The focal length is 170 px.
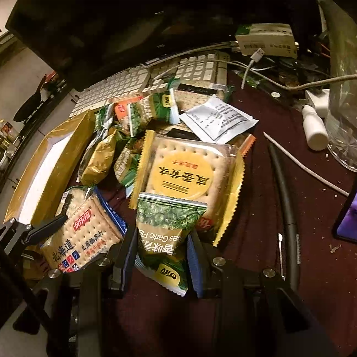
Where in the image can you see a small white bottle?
(314, 129)

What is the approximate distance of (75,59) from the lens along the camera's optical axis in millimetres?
322

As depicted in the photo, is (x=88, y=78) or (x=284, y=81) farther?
(x=88, y=78)

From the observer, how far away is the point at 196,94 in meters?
0.205

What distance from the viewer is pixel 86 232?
0.453 feet

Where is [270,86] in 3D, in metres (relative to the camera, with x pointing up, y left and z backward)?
(0.123, -0.126, -0.178)

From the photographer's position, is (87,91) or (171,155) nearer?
(171,155)

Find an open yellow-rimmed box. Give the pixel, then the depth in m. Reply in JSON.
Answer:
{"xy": [53, 170], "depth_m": 0.222}

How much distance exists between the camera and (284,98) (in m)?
0.161

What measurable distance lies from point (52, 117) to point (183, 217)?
4.043ft

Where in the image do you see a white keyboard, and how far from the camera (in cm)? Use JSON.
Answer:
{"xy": [136, 82], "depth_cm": 30.4}

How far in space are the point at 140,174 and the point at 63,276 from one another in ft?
0.388

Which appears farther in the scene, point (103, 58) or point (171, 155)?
point (103, 58)

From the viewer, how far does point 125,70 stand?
0.353 meters

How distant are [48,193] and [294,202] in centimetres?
31.4

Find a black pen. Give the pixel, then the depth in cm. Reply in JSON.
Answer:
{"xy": [287, 206], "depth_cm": 10.9}

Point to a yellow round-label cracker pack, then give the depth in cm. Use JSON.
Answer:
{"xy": [182, 176], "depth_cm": 13.3}

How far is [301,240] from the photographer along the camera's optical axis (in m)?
0.095

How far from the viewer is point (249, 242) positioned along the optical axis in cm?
11.2

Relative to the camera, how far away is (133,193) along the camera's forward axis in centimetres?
16.3

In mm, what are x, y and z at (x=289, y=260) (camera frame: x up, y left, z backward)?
(-54, -78, -88)

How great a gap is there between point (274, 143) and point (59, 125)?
47.2 cm

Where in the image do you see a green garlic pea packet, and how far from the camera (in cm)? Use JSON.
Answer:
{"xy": [166, 233], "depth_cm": 10.2}
